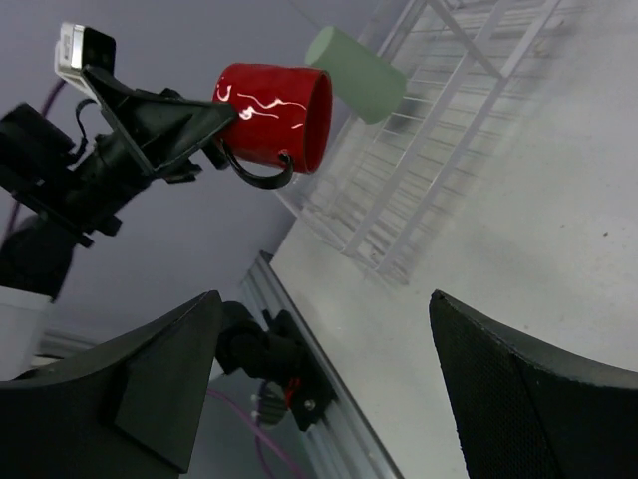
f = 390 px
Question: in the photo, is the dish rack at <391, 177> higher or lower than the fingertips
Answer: The dish rack at <391, 177> is higher in the photo.

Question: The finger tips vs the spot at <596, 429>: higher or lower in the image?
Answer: The finger tips are higher in the image.

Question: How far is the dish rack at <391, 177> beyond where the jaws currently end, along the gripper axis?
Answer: Looks like 22.4 centimeters.

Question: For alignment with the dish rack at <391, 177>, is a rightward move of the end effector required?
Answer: yes

